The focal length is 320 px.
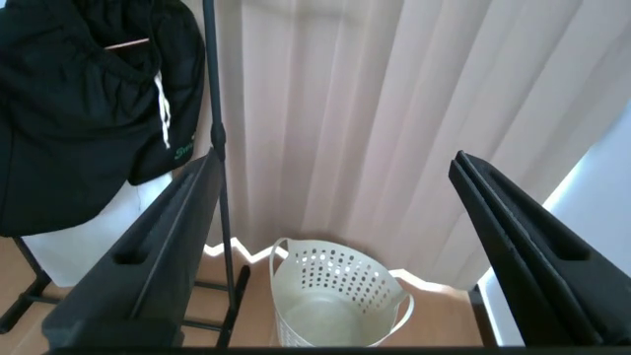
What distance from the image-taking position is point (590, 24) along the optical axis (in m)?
0.701

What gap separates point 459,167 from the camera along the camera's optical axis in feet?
0.402

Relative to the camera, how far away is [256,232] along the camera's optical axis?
1294 millimetres

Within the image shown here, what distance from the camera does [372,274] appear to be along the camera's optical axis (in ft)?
3.740

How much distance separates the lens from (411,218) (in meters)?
1.176

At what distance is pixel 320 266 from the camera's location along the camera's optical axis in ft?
4.028

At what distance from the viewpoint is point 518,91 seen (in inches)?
32.45

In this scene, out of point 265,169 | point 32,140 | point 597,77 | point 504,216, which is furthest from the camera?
point 265,169

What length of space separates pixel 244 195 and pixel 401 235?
0.617m

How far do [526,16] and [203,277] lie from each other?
1.333 meters

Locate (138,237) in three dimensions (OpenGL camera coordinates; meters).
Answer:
(-0.049, -0.018, -0.090)

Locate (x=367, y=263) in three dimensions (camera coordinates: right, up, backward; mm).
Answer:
(199, -322, -1151)

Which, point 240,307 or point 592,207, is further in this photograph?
point 240,307

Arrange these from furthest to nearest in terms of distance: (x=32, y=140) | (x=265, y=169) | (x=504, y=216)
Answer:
(x=265, y=169) > (x=32, y=140) > (x=504, y=216)

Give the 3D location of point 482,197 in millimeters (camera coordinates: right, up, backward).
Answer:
(56, -8, -105)

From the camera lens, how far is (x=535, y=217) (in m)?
0.091

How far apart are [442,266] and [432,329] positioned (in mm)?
253

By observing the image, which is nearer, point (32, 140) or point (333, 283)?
point (32, 140)

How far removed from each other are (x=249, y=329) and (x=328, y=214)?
0.513m

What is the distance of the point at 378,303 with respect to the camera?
1.112 m

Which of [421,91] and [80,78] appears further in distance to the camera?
[421,91]

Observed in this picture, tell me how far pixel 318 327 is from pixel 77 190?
886 millimetres

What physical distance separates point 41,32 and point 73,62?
5.7 cm
